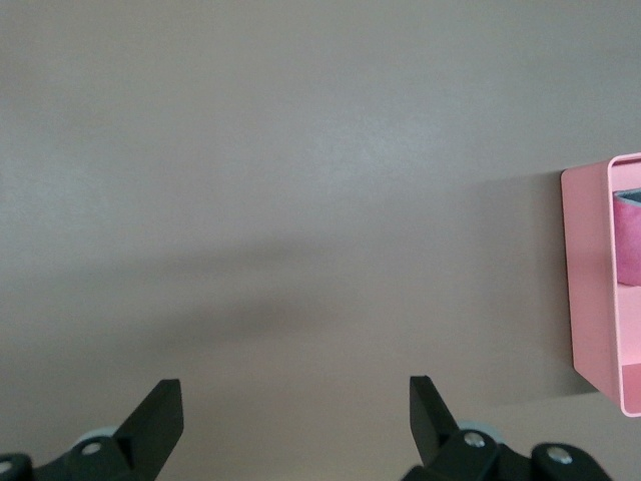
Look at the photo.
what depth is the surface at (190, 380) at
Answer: About 55.5 centimetres.
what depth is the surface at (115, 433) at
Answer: About 11.6 centimetres.
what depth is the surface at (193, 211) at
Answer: About 53.2 centimetres.
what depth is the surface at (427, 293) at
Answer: About 55.0 centimetres.
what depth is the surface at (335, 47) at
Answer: About 51.4 centimetres.
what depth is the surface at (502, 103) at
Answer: About 52.6 centimetres.
